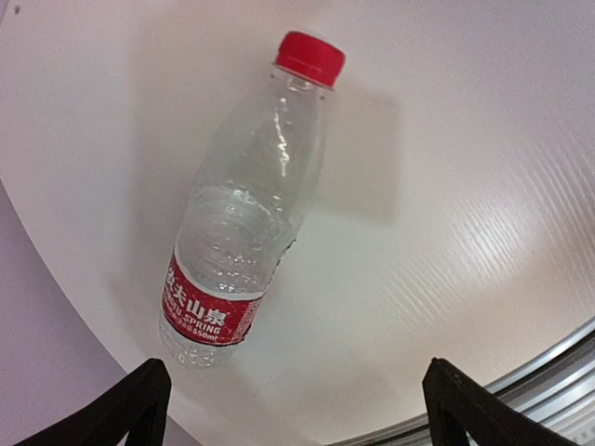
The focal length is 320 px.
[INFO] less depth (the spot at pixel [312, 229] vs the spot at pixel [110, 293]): The spot at pixel [312, 229].
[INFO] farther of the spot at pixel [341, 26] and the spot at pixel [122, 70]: The spot at pixel [122, 70].
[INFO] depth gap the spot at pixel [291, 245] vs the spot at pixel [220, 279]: 4.1cm.
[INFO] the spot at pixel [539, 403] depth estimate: 17.8cm.
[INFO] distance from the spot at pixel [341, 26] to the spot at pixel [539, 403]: 32.0cm.
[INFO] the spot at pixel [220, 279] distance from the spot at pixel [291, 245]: 5.8cm.
